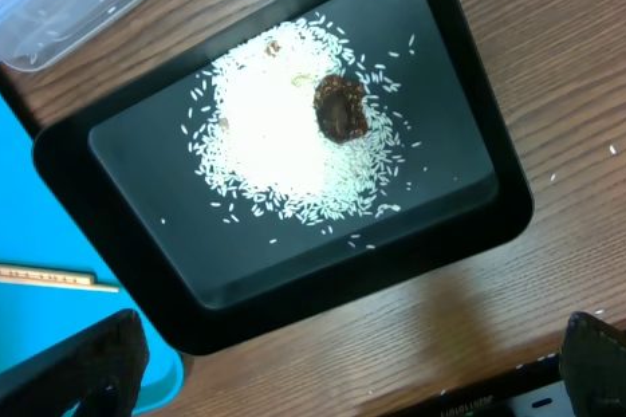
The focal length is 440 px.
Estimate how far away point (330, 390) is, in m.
0.377
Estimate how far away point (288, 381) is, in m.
0.376
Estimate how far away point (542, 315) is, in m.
0.340
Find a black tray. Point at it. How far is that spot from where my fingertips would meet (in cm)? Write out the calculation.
Where the fingertips would meet: at (350, 335), depth: about 9.5 cm
Black tray: at (216, 299), depth: about 34.6 cm
Ahead = object depth - fingertip depth = 34.6 - 9.5 = 25.1 cm
Right of the fingertips: about -10.7 cm
Down from the fingertips: about 6.4 cm
Total distance = sqrt(ahead^2 + right^2 + down^2) = sqrt(25.1^2 + (-10.7)^2 + 6.4^2) = 28.0 cm
